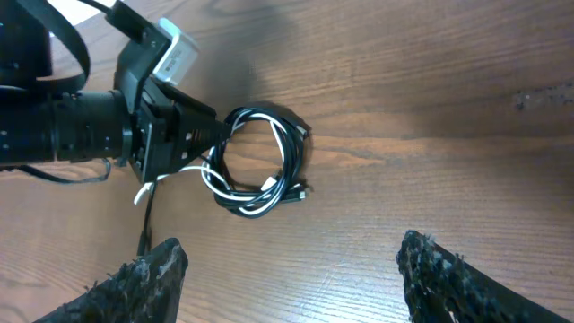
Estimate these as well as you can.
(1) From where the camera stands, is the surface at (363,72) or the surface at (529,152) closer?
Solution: The surface at (529,152)
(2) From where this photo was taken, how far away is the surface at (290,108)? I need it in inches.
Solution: 12.7 inches
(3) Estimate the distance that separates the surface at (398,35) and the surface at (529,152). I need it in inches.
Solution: 6.0 inches
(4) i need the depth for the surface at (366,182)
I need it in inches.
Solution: 10.5 inches
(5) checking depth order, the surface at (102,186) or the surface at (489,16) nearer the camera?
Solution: The surface at (489,16)
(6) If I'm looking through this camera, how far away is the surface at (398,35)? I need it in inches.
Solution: 11.1 inches
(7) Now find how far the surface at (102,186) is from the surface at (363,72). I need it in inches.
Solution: 16.8 inches
